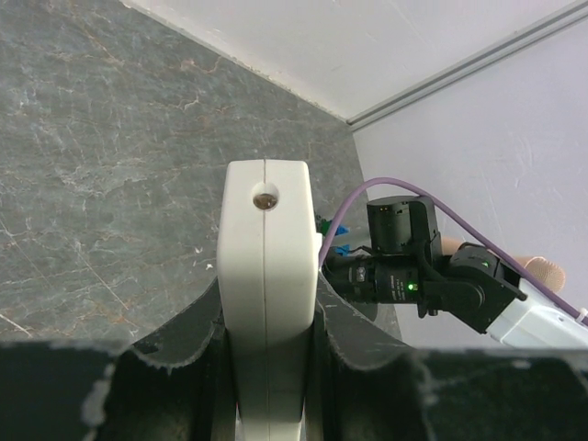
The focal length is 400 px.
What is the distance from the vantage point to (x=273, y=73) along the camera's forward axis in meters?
0.745

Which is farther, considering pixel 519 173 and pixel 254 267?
pixel 519 173

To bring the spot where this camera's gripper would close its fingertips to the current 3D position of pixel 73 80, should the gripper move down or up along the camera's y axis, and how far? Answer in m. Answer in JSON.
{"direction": "up", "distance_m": 0.172}

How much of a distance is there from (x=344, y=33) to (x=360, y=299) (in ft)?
1.581

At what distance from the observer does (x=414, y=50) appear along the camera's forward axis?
2.573 feet

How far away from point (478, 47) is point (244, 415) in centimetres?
90.7

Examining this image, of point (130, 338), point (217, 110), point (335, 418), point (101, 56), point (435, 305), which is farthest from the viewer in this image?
point (217, 110)

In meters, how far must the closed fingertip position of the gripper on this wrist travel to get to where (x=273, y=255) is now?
0.073

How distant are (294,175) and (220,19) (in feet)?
2.002

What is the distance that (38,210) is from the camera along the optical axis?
34.8cm

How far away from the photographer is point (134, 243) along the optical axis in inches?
16.40

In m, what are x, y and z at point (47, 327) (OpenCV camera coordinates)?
(-0.211, 0.092, 0.327)

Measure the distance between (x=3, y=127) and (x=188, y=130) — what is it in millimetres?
225

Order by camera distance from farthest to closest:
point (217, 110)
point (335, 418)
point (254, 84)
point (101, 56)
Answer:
point (254, 84) → point (217, 110) → point (101, 56) → point (335, 418)

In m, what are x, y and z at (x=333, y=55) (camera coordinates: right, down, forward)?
(0.073, -0.312, 0.749)

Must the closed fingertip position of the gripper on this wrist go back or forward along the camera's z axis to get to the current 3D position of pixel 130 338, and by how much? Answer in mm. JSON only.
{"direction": "forward", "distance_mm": 233}

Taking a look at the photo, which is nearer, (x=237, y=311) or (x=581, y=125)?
(x=237, y=311)

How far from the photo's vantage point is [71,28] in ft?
1.418

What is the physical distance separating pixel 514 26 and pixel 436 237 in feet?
1.905

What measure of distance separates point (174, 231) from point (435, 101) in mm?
691

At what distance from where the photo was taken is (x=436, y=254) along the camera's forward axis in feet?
1.421

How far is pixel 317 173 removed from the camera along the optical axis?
77.4 cm

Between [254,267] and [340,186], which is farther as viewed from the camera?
[340,186]

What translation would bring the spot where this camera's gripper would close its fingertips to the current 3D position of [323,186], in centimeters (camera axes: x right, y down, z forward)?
(6.6, -8.5, 62.6)

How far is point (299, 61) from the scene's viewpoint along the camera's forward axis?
74.4 cm

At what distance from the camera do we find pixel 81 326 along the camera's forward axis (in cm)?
34.9

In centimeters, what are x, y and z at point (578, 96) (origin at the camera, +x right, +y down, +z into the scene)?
(51.8, -22.6, 73.7)
